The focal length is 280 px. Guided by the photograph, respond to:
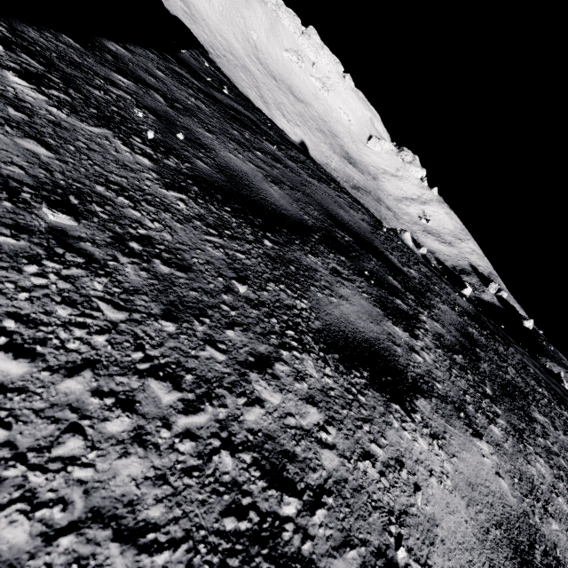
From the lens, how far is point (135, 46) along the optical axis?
307 centimetres

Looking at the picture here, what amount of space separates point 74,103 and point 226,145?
4.20 feet

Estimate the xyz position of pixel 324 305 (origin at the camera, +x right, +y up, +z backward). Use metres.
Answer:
(0.22, -0.12, -1.52)

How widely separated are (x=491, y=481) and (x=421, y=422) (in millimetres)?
472

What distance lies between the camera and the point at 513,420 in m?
2.16

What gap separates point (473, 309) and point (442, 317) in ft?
8.57

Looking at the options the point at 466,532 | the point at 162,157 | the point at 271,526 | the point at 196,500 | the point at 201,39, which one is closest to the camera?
the point at 196,500

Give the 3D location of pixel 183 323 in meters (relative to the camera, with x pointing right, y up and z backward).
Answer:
(-0.31, -0.12, -0.86)

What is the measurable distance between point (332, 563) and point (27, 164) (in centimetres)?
144

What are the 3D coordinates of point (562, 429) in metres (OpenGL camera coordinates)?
(2.86, -1.49, -2.92)

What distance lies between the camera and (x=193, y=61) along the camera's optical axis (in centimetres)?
504

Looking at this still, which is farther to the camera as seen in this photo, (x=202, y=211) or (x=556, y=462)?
(x=556, y=462)

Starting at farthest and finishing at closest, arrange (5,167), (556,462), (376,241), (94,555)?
1. (376,241)
2. (556,462)
3. (5,167)
4. (94,555)

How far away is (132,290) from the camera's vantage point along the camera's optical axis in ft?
2.73

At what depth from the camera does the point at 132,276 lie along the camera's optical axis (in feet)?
2.85

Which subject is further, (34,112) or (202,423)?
(34,112)

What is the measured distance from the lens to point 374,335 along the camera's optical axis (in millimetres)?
1653

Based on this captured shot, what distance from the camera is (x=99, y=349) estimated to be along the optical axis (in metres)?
0.67

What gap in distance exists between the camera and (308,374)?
1.06 meters

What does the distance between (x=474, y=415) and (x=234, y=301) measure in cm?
170

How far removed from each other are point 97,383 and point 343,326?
1.14 metres

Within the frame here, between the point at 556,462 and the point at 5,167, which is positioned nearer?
the point at 5,167

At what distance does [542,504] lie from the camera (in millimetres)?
1539
